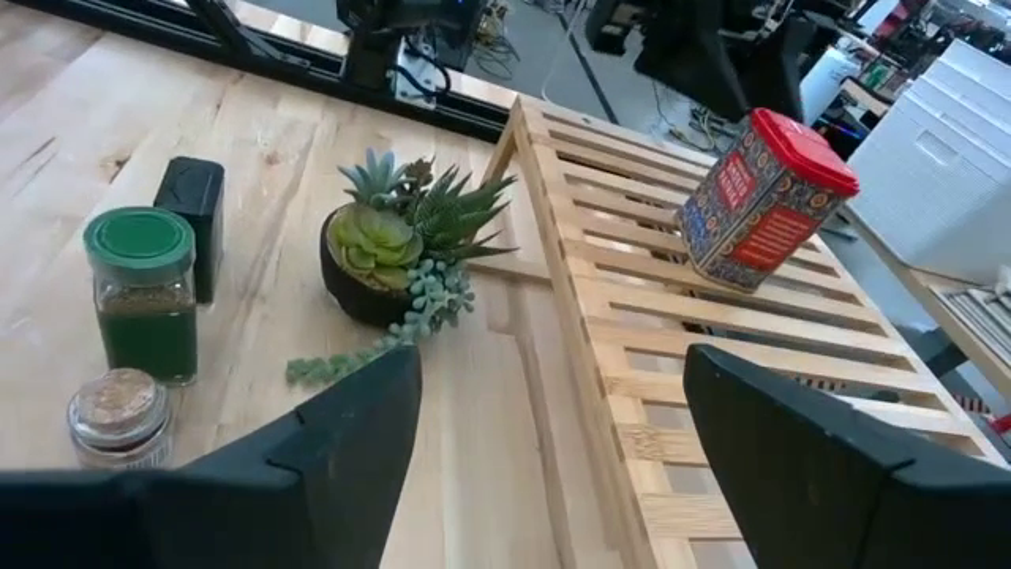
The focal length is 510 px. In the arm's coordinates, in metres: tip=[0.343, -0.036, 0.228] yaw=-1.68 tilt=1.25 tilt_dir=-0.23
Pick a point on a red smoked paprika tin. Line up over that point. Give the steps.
Red smoked paprika tin: at (774, 188)
Where the gripper would land: below the image
Error right in the image ≈ 0.127 m
Error up in the image ≈ 0.148 m
Image right, in the arm's axes = (cos(yaw), sin(yaw)) = (cos(-1.68), sin(-1.68)) = (-0.109, -0.994)
Image up, in the arm's axes = (-sin(yaw), cos(yaw)) = (0.994, -0.109)
Move = error right × image right + error up × image up = 0.127 × (-0.109, -0.994) + 0.148 × (0.994, -0.109) = (0.133, -0.142) m
Target = tip + move = (0.343, -0.036) + (0.133, -0.142) = (0.476, -0.178) m
Distance to move = √(0.133² + (-0.142)²) = 0.195 m
Lined up before the move (within 0.02 m)? 0.195 ≥ 0.02, so no
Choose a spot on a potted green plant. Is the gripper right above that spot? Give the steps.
Potted green plant: at (398, 237)
Where the gripper would land: below the image
Error right in the image ≈ -0.036 m
Error up in the image ≈ 0.216 m
Image right, in the arm's axes = (cos(yaw), sin(yaw)) = (cos(-1.68), sin(-1.68)) = (-0.109, -0.994)
Image up, in the arm's axes = (-sin(yaw), cos(yaw)) = (0.994, -0.109)
Move = error right × image right + error up × image up = -0.036 × (-0.109, -0.994) + 0.216 × (0.994, -0.109) = (0.219, 0.012) m
Target = tip + move = (0.343, -0.036) + (0.219, 0.012) = (0.562, -0.024) m
Distance to move = √(0.219² + 0.012²) = 0.219 m
Lined up (within 0.02 m)? 0.219 ≥ 0.02, so no
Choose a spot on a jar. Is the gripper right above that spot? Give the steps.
Jar: at (138, 237)
Where the gripper would land: below the image
Error right in the image ≈ -0.155 m
Error up in the image ≈ 0.128 m
Image right, in the arm's axes = (cos(yaw), sin(yaw)) = (cos(-1.68), sin(-1.68)) = (-0.109, -0.994)
Image up, in the arm's axes = (-sin(yaw), cos(yaw)) = (0.994, -0.109)
Move = error right × image right + error up × image up = -0.155 × (-0.109, -0.994) + 0.128 × (0.994, -0.109) = (0.144, 0.140) m
Target = tip + move = (0.343, -0.036) + (0.144, 0.140) = (0.487, 0.104) m
Distance to move = √(0.144² + 0.140²) = 0.201 m
Lined up (within 0.02 m)? 0.201 ≥ 0.02, so no
